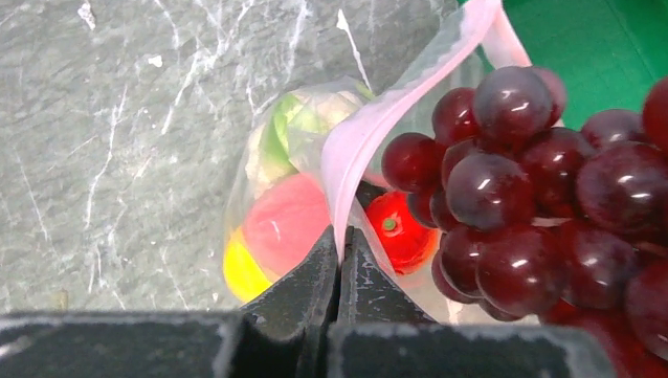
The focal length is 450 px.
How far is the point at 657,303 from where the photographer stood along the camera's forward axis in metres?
0.085

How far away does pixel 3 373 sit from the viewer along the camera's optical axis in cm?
3.3

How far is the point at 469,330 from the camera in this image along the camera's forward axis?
1.31 inches

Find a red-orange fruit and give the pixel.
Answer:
(400, 231)

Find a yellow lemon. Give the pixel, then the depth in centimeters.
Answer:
(240, 267), 33.1 centimeters

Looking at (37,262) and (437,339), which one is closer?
(437,339)

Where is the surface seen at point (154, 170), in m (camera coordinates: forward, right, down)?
(0.415, -0.160, -0.017)

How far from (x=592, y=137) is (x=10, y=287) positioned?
0.454 meters

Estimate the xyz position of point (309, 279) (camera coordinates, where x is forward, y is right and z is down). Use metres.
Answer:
(0.098, -0.005, 0.019)

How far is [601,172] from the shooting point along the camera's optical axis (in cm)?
9.7

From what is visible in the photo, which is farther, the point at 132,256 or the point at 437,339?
the point at 132,256

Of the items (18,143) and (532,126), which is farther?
(18,143)

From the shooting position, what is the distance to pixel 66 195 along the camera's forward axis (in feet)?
1.345

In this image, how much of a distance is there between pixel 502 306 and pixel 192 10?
423 millimetres

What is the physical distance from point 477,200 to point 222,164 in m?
0.340

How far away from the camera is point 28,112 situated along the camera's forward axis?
41.8 centimetres

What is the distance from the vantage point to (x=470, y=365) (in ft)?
0.104

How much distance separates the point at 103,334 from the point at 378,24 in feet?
1.451

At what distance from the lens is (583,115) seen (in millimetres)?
431
